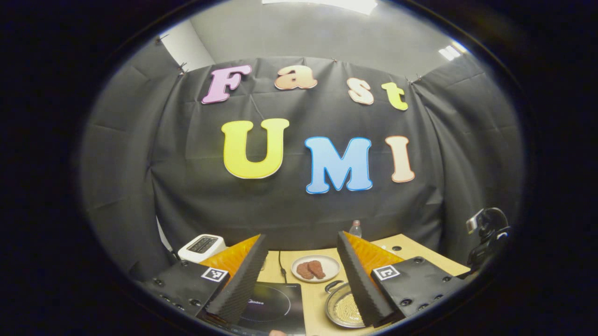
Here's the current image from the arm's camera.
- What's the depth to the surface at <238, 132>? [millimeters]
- ~678 mm
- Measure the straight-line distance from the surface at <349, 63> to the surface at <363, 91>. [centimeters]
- ~32.9 cm
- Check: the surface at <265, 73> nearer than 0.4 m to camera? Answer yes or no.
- no
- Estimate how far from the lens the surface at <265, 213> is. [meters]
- ~0.667 m
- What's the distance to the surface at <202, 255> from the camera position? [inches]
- ~13.0 in
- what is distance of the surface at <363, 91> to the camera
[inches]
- ~30.5 in
